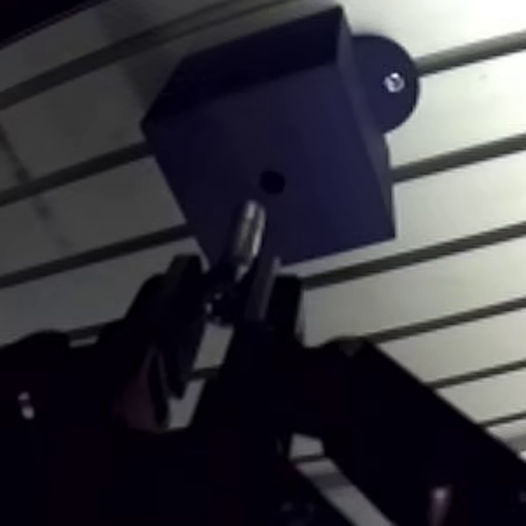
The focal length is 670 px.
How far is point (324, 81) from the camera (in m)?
0.221
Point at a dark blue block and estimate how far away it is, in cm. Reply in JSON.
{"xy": [261, 128], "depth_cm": 23.0}
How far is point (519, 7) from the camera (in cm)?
27.3
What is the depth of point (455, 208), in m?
0.331
